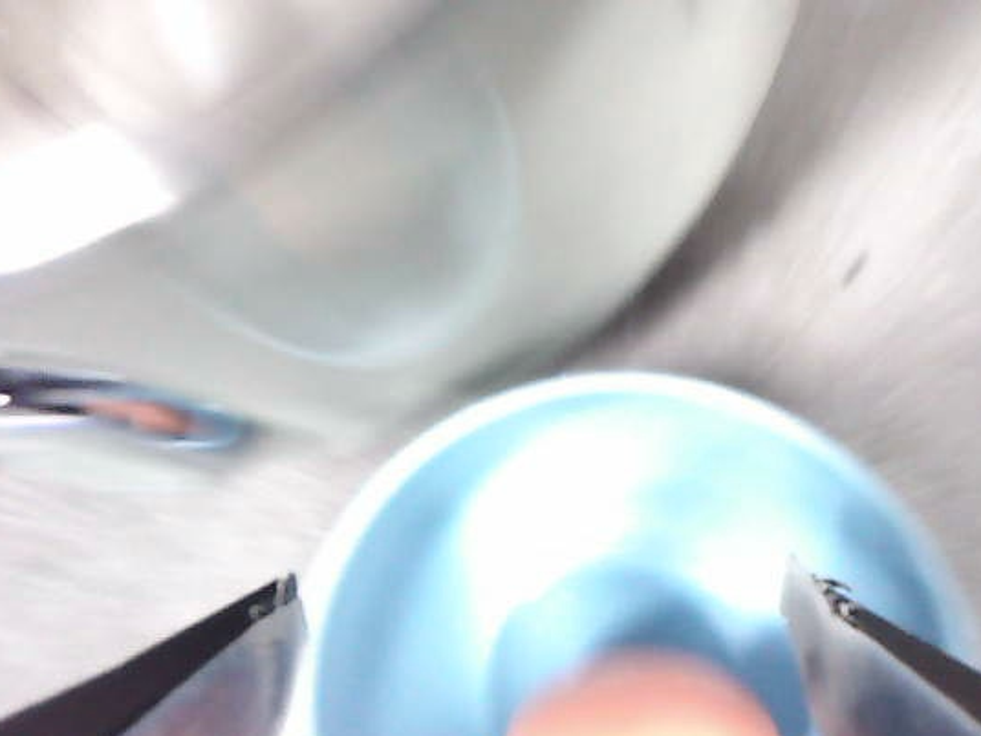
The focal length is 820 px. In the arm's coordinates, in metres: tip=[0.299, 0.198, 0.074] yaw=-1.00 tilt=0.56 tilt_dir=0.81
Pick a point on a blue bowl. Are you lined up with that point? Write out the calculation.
Blue bowl: pixel (579, 517)
Where the gripper would land: (582, 592)
Gap right in the image ≈ 0.000 m
Gap up in the image ≈ 0.017 m
Image right, in the arm's axes = (cos(yaw), sin(yaw)) = (cos(-1.00), sin(-1.00)) = (0.540, -0.841)
Image up, in the arm's axes = (-sin(yaw), cos(yaw)) = (0.841, 0.540)
Move = gap right · image right + gap up · image up = 0.000 · (0.540, -0.841) + 0.017 · (0.841, 0.540) = (0.014, 0.009) m
New position = tip + move = (0.299, 0.198) + (0.014, 0.009) = (0.313, 0.207) m
Distance to move = √(0.014² + 0.009²) = 0.017 m
Lined up (within 0.02 m)? 0.017 < 0.02, so yes
